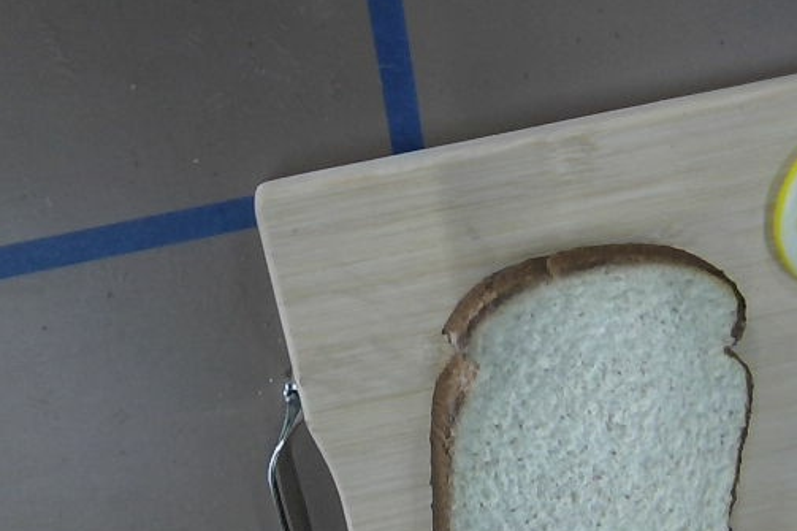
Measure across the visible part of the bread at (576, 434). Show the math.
Physical size ~ 10.4 cm
Endpoints: (431, 438), (744, 431)
Apparent size = sqrt((744 - 431)**2 + (438 - 431)**2) = 313 px
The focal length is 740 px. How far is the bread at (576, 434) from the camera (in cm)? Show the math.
Depth = focal length * physical size / apparent size = 740 * 10.4 / 313 = 24.6 cm
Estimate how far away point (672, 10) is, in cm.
21.9
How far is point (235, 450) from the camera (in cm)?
25.8
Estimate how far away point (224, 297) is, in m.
0.237
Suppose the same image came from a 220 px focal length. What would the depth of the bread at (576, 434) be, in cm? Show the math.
Depth = focal length * physical size / apparent size = 220 * 10.4 / 313 = 7.3 cm
